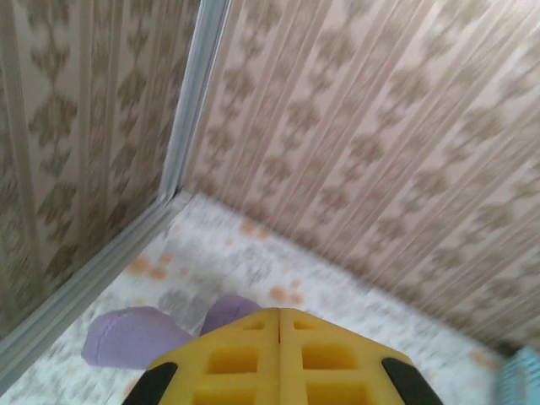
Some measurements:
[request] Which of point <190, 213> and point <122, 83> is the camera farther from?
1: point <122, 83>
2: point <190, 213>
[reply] 2
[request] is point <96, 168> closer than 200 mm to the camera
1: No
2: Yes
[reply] 1
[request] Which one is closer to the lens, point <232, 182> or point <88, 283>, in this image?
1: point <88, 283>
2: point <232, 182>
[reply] 1
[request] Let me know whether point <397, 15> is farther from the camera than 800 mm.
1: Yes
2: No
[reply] 2
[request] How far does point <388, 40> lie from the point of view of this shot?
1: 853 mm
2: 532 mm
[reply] 2
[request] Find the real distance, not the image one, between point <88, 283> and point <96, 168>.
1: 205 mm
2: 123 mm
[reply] 1
